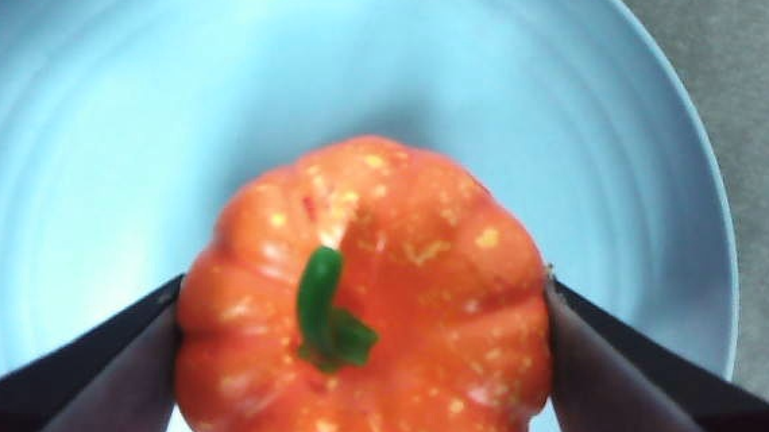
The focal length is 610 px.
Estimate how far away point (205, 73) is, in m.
0.16
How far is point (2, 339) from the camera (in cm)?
15.3
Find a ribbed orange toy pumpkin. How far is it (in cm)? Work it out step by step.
Pixel: (367, 311)
Edges: (178, 317), (547, 317)
Size in pixels = 547 − 178 = 369 px
Real size ≈ 6.8 cm
Distance from the camera = focal length × real size ÷ size in pixels = 610 × 6.8 ÷ 369 = 11.2 cm
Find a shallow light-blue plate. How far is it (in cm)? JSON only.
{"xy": [84, 95], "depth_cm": 15.5}
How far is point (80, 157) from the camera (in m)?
0.16
